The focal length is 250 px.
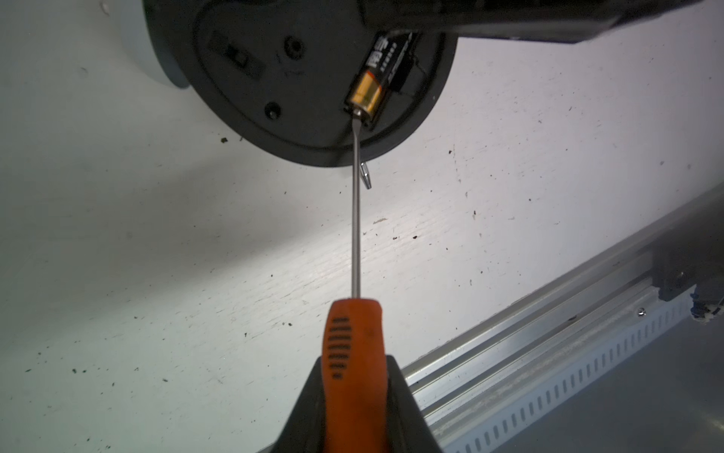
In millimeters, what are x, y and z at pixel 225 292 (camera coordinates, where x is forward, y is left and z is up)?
(160, 83, -41)

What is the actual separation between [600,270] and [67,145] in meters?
0.414

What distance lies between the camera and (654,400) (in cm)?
32.4

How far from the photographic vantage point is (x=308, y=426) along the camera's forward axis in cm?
6.3

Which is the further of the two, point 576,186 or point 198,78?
point 576,186

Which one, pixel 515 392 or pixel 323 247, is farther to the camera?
pixel 515 392

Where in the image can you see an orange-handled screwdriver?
(350, 345)

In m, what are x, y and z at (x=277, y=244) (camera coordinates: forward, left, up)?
(0.162, 0.052, -0.012)

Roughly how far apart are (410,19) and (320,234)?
0.382ft

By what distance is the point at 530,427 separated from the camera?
265 millimetres

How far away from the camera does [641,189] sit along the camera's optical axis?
0.801ft

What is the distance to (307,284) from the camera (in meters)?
0.173

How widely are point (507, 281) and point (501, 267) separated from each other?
0.016 meters

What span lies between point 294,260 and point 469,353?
175 millimetres

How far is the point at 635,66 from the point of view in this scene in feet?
0.699

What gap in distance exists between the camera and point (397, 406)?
6.9cm

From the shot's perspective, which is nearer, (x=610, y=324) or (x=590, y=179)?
(x=590, y=179)

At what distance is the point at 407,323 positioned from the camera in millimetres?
201

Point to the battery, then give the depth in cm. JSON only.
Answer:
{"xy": [378, 74], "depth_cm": 10.4}
